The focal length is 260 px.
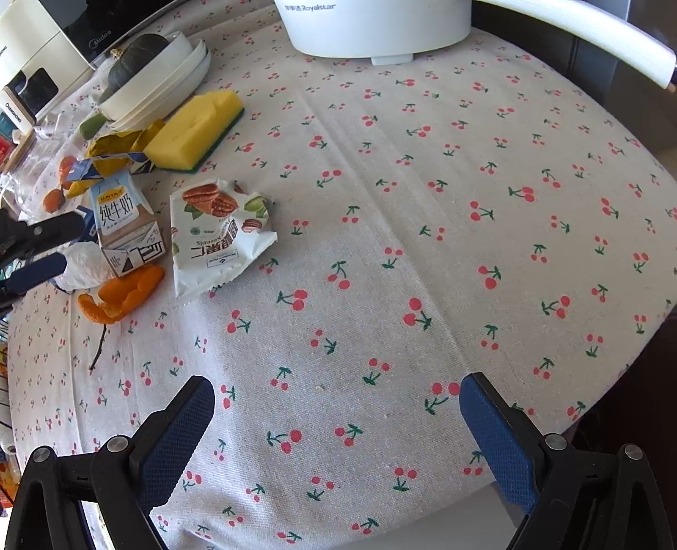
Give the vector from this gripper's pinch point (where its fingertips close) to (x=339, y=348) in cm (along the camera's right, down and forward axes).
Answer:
(0.0, -0.6, 0.7)

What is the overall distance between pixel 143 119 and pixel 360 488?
40.5cm

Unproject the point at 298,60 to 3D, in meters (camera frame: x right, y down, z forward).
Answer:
(-0.044, -0.256, 0.268)

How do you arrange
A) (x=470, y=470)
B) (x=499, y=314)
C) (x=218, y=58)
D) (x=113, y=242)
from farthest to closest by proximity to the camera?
(x=218, y=58) → (x=113, y=242) → (x=499, y=314) → (x=470, y=470)

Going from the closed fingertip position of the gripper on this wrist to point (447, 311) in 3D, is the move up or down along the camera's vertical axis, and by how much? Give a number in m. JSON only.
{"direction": "up", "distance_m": 0.023}

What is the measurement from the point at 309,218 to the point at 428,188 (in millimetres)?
73

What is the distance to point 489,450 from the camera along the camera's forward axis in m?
0.077

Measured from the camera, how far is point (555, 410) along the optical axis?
3.90 inches

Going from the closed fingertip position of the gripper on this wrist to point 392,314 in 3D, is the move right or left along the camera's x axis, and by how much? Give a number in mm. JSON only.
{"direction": "right", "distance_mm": 25}

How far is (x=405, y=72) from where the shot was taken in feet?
0.714

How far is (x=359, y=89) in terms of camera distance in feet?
0.720

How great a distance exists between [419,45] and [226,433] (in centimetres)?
33.1

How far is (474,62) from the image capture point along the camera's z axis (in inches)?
8.31

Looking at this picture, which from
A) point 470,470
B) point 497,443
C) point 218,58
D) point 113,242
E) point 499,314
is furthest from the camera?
point 218,58

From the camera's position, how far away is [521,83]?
7.40 inches

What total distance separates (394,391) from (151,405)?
0.154m

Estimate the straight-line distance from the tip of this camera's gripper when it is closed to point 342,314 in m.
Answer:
0.025

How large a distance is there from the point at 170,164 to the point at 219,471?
0.785 ft

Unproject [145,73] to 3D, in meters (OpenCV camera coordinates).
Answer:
(-0.227, -0.247, 0.227)

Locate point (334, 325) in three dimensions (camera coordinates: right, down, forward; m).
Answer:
(-0.002, 0.021, 0.142)

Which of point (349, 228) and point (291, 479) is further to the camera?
point (349, 228)

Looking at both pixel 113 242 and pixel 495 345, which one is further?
pixel 113 242

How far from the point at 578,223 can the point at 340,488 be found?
0.626 feet

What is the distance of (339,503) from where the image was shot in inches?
4.16

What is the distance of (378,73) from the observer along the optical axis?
223 mm

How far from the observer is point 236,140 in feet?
0.743

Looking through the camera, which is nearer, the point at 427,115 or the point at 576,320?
the point at 576,320
